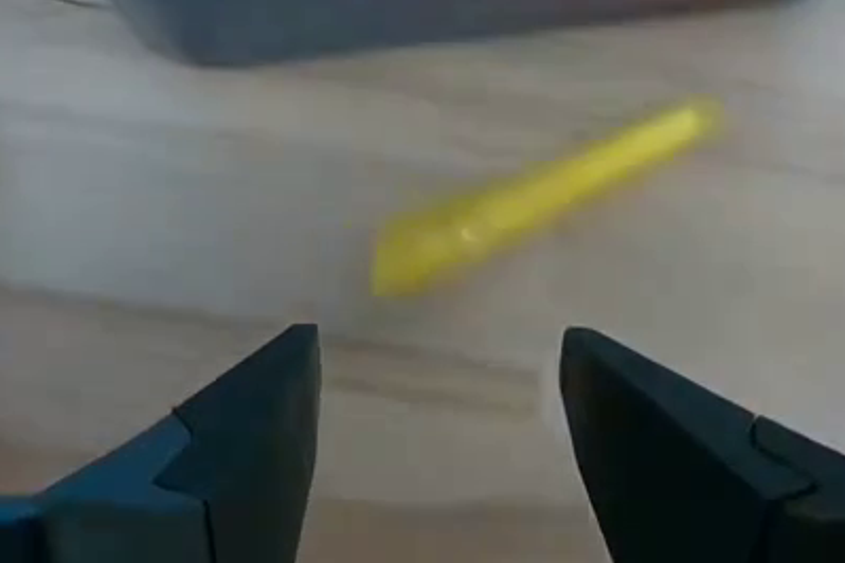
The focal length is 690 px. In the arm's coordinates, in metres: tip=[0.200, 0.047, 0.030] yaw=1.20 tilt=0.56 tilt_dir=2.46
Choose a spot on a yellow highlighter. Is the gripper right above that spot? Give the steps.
Yellow highlighter: at (443, 238)
Spot straight below the gripper: (406, 365)
Offset right in the picture ≈ 0.008 m
Offset up in the picture ≈ 0.028 m
Picture right, in the arm's axes = (cos(yaw), sin(yaw)) = (cos(1.20), sin(1.20)) = (0.362, 0.932)
Picture up, in the arm's axes = (-sin(yaw), cos(yaw)) = (-0.932, 0.362)
Move = offset right * picture right + offset up * picture up = 0.008 * (0.362, 0.932) + 0.028 * (-0.932, 0.362) = (-0.023, 0.018) m
New position = tip + move = (0.200, 0.047) + (-0.023, 0.018) = (0.177, 0.065) m
Length of the move = sqrt((-0.023)^2 + 0.018^2) = 0.029 m
Lined up (within 0.02 m)? 0.029 >= 0.02, so no
